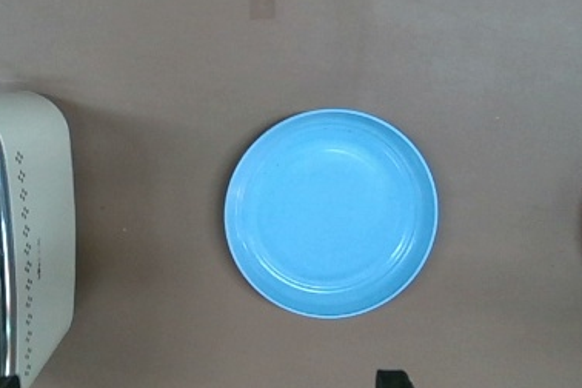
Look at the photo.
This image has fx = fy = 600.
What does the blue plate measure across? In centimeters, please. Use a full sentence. The breadth of the blue plate is about 19.9 cm.
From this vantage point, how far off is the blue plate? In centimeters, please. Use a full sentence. The blue plate sits 56.8 cm from the camera.
